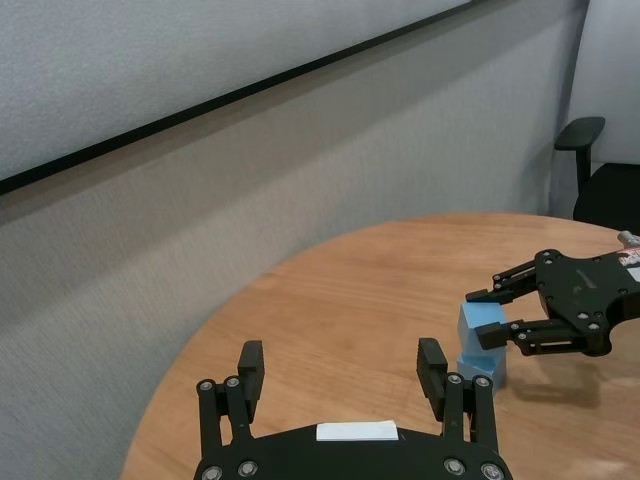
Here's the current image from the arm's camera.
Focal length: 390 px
Prompt: Say whether pixel 389,84 sits closer to the lens than pixel 188,328 does.
(1) No
(2) Yes
Response: (1) No

Prompt: At what distance from the camera does pixel 553,307 appear?
(1) 17.5 inches
(2) 28.9 inches
(3) 6.4 inches
(4) 10.6 inches
Response: (4) 10.6 inches

Prompt: Which one is closer to the lens, pixel 277,274 or pixel 599,164, in this image?
(1) pixel 599,164
(2) pixel 277,274
Response: (2) pixel 277,274

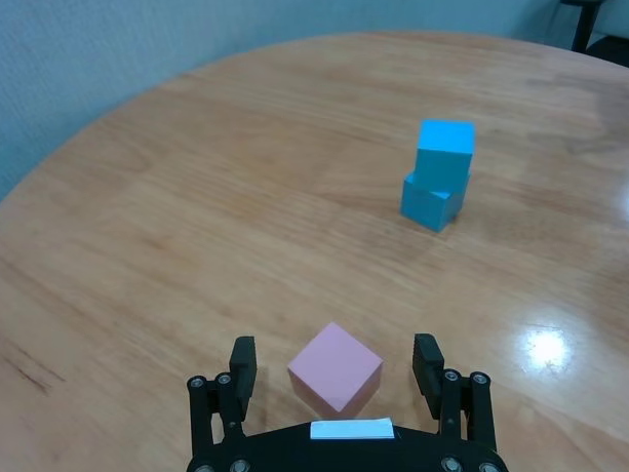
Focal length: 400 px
Prompt: Say whether pixel 338,436 sits closer to the lens than pixel 12,422 does.
(1) Yes
(2) No
Response: (1) Yes

Prompt: At what distance from the camera does pixel 130,188 appear?
(1) 8.6 inches
(2) 12.5 inches
Response: (2) 12.5 inches

Prompt: Which one is closer to the lens, pixel 364,84 or pixel 16,377, in this image?
(1) pixel 16,377
(2) pixel 364,84
Response: (1) pixel 16,377

